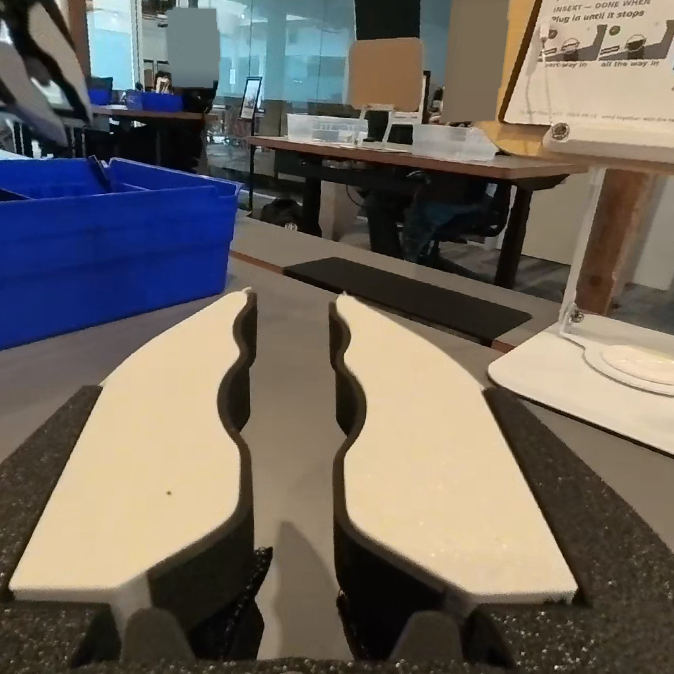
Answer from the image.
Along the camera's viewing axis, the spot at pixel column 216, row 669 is 0.05m out.
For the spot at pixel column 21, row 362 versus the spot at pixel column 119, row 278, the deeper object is the spot at pixel column 119, row 278.
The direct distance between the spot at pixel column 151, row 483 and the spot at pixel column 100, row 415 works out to 0.02m.
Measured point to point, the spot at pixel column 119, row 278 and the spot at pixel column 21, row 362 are 0.10m apart.
